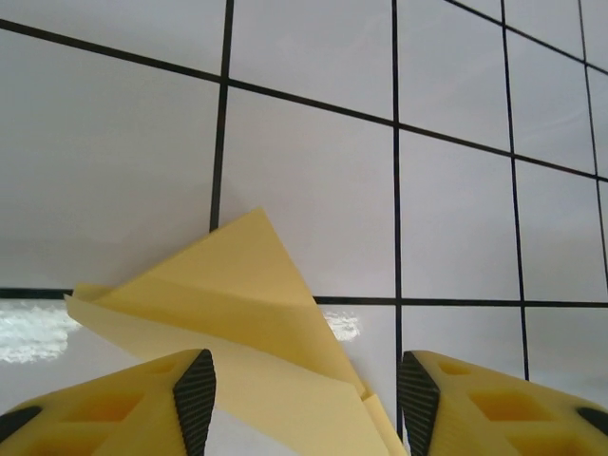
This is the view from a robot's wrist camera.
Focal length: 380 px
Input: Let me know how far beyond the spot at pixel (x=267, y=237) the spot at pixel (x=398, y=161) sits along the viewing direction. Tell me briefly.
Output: By about 47 millimetres.
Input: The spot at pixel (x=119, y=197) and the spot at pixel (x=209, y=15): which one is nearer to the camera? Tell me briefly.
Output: I'd say the spot at pixel (x=119, y=197).
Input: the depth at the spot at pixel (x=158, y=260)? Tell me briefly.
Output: The camera is 152 millimetres from the spot at pixel (x=158, y=260).
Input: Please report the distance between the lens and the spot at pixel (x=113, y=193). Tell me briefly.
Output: Depth: 149 millimetres.
